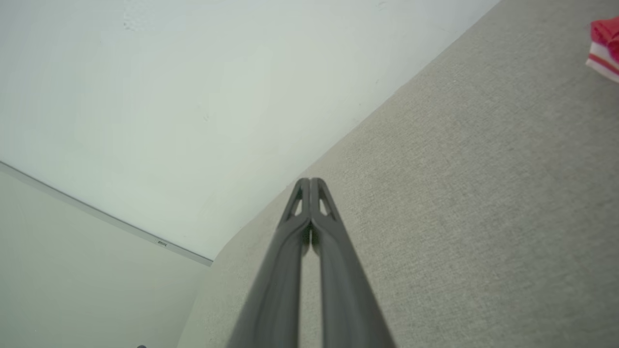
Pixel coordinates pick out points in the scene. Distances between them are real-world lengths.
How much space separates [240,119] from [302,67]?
0.730ft

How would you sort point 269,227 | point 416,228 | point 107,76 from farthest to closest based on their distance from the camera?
point 107,76 > point 269,227 > point 416,228

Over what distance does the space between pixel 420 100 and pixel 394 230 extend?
0.652 ft

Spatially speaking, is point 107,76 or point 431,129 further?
point 107,76

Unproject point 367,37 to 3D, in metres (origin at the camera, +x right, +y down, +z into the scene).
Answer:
(0.129, -0.294, 0.517)

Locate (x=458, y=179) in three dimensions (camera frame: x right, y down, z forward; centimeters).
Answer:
(13.4, 0.7, 21.1)

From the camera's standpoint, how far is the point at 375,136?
0.369 m

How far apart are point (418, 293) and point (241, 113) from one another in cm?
59.1

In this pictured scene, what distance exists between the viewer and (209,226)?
94.9 centimetres

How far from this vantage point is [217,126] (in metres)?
0.673

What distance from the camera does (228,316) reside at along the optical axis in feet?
1.360

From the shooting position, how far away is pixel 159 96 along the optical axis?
24.83 inches

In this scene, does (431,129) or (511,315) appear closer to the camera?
(511,315)

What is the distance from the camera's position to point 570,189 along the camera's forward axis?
14.4 centimetres

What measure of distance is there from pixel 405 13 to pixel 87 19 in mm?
728

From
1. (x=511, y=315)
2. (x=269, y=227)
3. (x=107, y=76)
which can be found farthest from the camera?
(x=107, y=76)

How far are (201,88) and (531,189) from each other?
0.665m

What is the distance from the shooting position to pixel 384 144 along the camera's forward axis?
1.097ft

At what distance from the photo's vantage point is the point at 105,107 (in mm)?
660

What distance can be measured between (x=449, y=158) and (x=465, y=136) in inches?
1.04

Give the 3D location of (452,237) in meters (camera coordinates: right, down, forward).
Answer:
(0.115, 0.052, 0.188)

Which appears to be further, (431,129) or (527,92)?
(431,129)

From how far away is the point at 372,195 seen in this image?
0.288 m
